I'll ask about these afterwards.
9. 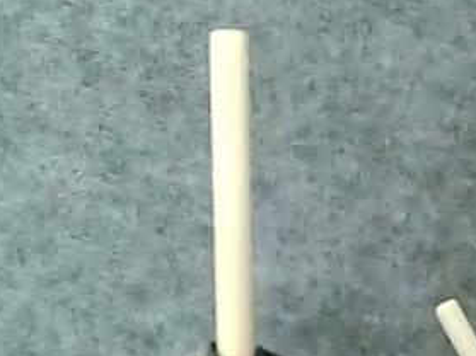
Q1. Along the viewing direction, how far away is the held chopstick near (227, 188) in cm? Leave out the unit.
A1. 13

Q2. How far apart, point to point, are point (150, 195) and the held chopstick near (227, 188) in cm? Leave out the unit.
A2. 7

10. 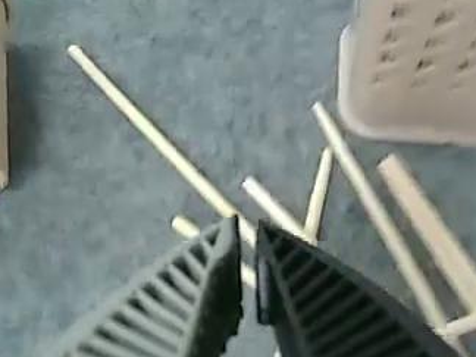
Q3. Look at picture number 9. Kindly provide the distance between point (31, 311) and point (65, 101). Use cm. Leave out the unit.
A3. 5

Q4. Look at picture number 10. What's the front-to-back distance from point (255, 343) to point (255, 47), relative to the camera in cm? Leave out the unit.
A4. 6

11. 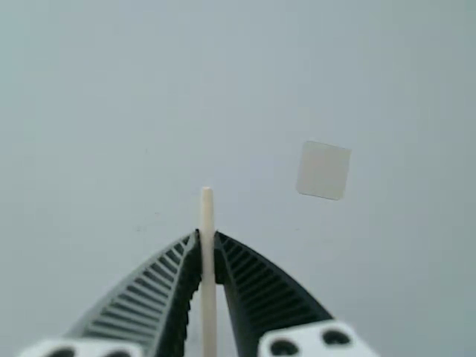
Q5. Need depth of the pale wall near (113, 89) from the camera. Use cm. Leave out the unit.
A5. 32

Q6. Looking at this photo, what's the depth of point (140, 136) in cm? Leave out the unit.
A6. 33

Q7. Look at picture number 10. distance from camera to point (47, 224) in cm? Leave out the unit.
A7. 31

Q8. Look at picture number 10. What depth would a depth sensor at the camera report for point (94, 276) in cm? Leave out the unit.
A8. 30

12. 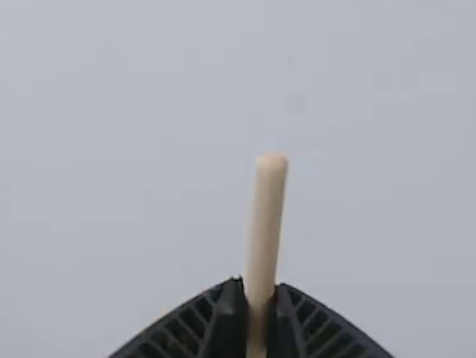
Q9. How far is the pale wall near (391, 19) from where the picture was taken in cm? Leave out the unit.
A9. 34

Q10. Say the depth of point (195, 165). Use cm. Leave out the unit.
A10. 41

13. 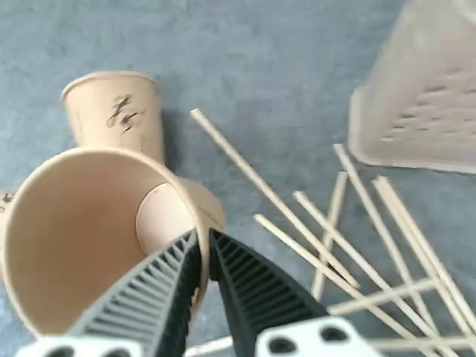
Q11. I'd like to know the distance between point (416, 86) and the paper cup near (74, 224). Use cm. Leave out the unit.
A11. 18

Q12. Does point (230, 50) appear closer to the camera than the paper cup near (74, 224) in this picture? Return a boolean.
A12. False

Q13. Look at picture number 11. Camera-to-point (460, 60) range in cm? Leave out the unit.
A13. 41

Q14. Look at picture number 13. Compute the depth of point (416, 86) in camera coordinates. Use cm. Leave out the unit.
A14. 17

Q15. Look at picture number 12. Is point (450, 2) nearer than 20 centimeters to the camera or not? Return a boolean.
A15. False

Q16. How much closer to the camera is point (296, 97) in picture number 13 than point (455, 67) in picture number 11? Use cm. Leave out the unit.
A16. 12

